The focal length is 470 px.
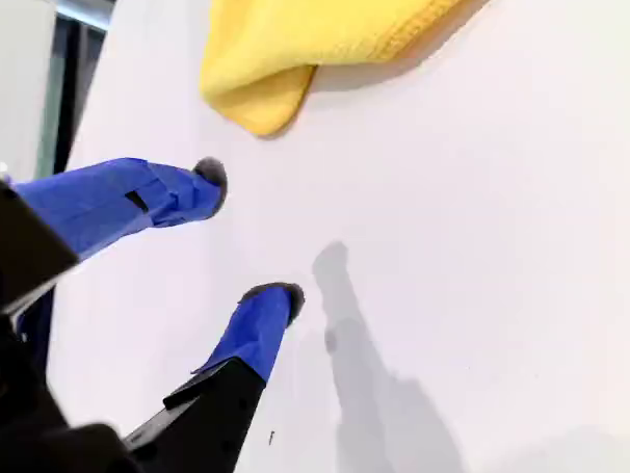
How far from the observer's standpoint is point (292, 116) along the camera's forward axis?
0.193 meters

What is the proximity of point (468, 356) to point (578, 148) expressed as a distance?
0.055 metres

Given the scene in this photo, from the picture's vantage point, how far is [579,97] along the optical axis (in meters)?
0.105

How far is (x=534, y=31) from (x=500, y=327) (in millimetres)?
73

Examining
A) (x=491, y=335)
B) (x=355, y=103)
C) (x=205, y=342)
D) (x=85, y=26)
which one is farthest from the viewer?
(x=85, y=26)

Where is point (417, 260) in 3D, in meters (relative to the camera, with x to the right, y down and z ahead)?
(0.030, 0.007, 0.135)

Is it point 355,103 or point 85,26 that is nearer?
point 355,103

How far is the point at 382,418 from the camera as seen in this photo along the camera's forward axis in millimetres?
138

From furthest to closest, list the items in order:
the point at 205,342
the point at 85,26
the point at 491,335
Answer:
the point at 85,26, the point at 205,342, the point at 491,335

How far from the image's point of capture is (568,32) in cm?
11.0

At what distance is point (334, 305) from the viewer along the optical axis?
0.527ft

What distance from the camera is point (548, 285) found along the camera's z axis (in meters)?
0.106

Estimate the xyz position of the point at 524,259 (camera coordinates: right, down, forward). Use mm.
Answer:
(49, 5, 110)

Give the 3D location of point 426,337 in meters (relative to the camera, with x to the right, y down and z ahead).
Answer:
(0.031, 0.028, 0.129)

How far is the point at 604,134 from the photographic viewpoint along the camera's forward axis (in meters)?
0.100

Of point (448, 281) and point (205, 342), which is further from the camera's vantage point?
point (205, 342)

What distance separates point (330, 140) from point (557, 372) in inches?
4.28

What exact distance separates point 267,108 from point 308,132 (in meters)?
0.020

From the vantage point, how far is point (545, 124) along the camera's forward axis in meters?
0.111

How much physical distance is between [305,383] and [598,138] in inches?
4.66

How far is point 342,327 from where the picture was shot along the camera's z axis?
0.511 ft

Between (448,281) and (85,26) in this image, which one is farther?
(85,26)
